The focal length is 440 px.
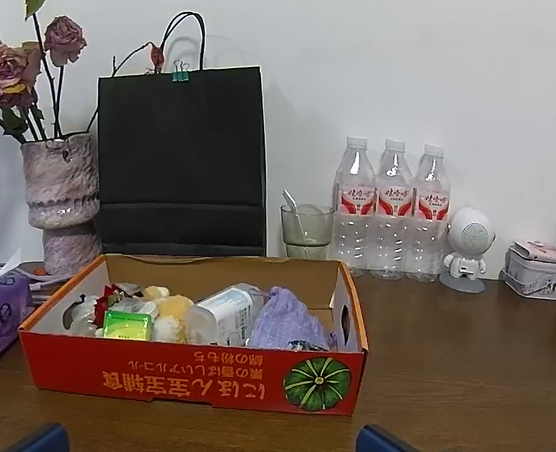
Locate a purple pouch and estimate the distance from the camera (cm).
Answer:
(283,320), 45.3 cm

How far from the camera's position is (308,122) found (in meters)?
0.704

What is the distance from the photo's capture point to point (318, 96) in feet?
2.271

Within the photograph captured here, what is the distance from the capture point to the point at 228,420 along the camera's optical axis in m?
0.354

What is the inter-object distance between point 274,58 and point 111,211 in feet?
1.157

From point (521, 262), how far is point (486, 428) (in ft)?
1.358

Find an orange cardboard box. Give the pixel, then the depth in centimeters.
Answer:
(189,380), 35.9 centimeters

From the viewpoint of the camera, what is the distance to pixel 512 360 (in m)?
0.473

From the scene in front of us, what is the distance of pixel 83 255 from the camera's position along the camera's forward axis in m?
0.678

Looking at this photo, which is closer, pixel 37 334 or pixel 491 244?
pixel 37 334

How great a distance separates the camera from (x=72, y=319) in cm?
45.1

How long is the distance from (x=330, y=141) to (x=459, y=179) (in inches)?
8.96

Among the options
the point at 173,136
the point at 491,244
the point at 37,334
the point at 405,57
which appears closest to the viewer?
the point at 37,334

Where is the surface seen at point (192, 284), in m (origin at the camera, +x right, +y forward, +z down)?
(-0.112, 0.568, 0.075)

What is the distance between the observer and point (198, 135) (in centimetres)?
61.3

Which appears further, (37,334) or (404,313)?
(404,313)

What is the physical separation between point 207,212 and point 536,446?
51.1cm

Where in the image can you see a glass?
(307, 231)

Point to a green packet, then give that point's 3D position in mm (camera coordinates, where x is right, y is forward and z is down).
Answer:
(127, 324), at (-140, 384, 89)

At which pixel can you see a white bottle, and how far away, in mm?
(221, 311), 429 mm

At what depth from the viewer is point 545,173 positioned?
0.693 meters

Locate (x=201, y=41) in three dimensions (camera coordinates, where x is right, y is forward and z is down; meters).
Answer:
(-0.113, 0.678, -0.310)
